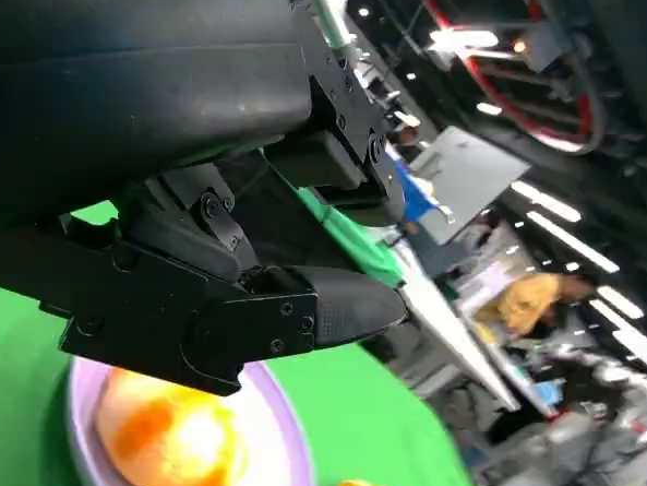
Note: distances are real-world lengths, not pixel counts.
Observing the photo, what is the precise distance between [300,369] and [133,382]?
26.4 cm

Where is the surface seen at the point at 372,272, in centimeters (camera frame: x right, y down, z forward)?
(11.8, 7.1, 104.0)

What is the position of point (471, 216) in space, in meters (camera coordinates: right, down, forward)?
(0.470, -0.083, 1.365)

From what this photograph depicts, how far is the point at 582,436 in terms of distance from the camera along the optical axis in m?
2.308

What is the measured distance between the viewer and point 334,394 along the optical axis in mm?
510

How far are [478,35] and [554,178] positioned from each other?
2108 millimetres

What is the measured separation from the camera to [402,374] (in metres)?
1.340

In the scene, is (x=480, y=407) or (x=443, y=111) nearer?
(x=480, y=407)

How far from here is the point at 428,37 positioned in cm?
598.8

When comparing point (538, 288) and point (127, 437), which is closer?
point (127, 437)

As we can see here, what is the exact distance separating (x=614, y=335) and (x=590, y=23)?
3354mm

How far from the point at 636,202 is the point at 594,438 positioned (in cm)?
337.3

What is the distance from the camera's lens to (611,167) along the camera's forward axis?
470.6 centimetres

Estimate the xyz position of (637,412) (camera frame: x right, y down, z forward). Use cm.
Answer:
(152.1, 82.3, 207.1)

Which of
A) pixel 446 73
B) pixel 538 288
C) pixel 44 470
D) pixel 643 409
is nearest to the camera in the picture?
pixel 44 470

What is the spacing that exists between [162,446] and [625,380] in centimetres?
246.4

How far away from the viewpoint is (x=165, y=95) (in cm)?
6.2

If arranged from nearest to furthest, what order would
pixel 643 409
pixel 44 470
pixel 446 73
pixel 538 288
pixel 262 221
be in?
1. pixel 44 470
2. pixel 262 221
3. pixel 643 409
4. pixel 538 288
5. pixel 446 73

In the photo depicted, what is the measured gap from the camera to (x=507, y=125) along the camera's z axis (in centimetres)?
608.5

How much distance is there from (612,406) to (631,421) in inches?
4.01

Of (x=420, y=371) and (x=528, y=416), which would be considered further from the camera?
(x=528, y=416)

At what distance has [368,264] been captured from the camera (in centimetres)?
102.6

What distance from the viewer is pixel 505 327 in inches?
110.80
